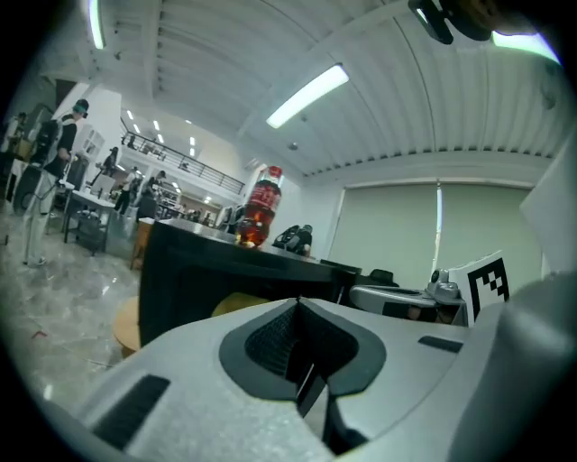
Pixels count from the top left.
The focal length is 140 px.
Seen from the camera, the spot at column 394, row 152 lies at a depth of 1.7 m.
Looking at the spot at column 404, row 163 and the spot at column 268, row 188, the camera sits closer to the spot at column 268, row 188.
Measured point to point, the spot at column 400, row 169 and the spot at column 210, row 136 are 6.4 m apart.
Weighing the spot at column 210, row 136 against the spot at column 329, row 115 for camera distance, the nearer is the spot at column 329, row 115.
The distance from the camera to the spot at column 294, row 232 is 2.1 m.
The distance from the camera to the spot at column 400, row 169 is 1.7 m.
